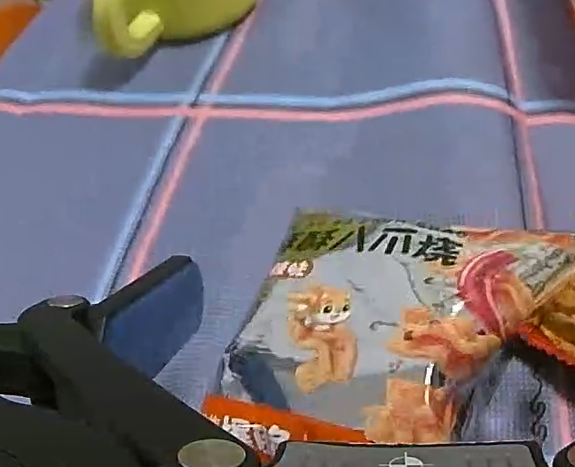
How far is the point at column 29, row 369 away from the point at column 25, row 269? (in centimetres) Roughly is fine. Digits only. 17
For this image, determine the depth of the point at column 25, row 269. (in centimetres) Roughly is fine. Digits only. 25
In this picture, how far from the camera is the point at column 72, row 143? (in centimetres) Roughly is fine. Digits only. 30
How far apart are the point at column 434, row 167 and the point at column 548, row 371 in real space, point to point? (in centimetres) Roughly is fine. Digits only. 10
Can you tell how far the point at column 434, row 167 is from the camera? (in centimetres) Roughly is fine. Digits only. 26
